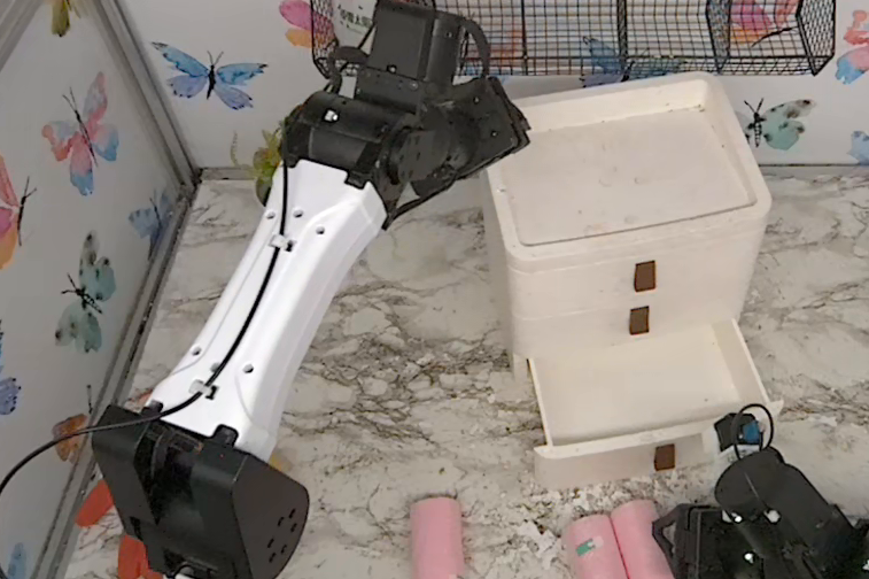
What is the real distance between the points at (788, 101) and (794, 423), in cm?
45.5
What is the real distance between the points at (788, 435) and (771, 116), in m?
0.46
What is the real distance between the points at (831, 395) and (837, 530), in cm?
37.0
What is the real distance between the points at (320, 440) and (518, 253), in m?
0.34
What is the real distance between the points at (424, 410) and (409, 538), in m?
0.16
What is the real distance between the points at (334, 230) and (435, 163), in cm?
15.1
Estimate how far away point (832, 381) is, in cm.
101.8
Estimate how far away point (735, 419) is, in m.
0.78
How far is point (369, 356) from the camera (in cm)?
104.3
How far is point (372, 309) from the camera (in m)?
1.09
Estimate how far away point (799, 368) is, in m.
1.03
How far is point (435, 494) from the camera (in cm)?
92.7
